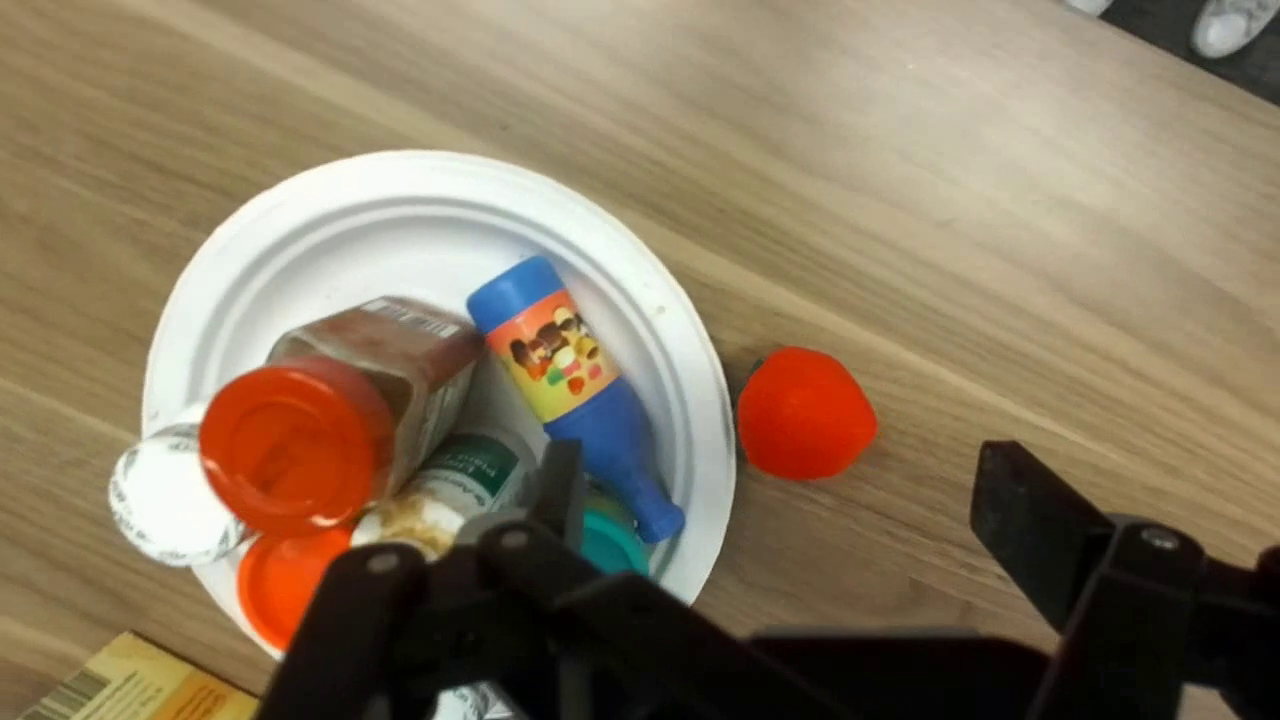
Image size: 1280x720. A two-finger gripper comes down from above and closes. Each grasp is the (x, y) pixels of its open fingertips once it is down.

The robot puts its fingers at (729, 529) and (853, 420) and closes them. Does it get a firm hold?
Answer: No

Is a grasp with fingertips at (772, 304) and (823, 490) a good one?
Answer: Yes

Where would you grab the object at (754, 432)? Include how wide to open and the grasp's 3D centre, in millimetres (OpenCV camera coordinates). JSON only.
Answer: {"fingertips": [[710, 444], [876, 358]], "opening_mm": 66, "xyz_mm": [53, 14, 264]}

